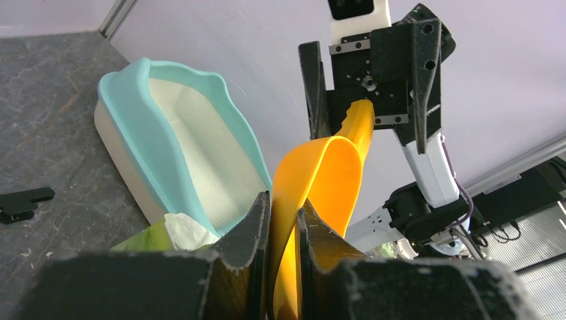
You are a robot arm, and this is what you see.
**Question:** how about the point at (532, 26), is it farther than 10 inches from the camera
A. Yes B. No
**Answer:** A

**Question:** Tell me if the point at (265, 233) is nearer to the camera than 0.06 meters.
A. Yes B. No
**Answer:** B

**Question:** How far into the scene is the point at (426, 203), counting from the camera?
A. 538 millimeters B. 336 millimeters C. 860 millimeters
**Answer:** A

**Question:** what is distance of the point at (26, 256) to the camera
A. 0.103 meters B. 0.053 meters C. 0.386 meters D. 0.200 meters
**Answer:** C

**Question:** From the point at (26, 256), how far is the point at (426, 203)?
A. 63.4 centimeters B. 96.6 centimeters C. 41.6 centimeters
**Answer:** A

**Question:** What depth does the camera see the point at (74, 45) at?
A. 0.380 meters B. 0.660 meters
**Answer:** B

